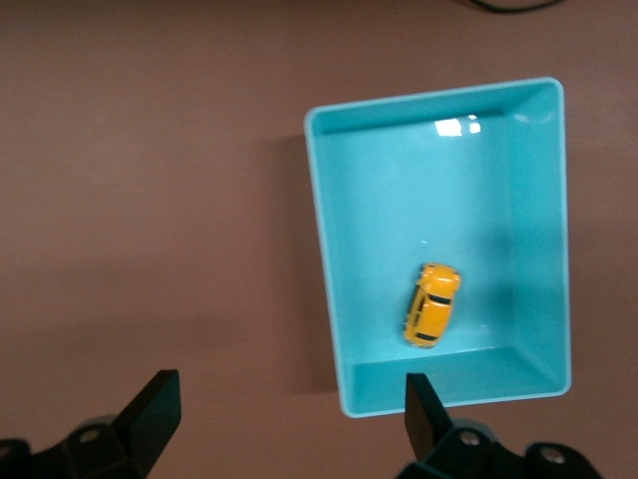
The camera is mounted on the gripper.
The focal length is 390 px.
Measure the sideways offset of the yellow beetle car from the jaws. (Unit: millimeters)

156 mm to the right, more or less.

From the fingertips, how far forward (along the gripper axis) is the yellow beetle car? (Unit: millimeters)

296 mm forward.

